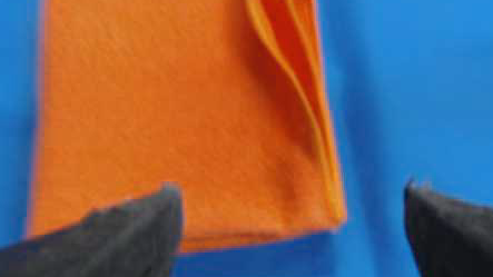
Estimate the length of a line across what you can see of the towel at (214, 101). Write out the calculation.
Actual size ≈ 14.5 cm
Endpoints: (39, 110), (325, 96)
Size in pixels = √((325 - 39)² + (110 - 96)²) = 286 px
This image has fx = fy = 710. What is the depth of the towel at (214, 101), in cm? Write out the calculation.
Distance = focal length × actual size / size in pixels = 710 × 14.5 / 286 = 36.0 cm
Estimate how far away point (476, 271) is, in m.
0.11
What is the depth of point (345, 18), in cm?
38.4
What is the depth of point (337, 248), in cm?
33.7
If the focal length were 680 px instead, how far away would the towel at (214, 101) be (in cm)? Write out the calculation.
Distance = focal length × actual size / size in pixels = 680 × 14.5 / 286 = 34.5 cm
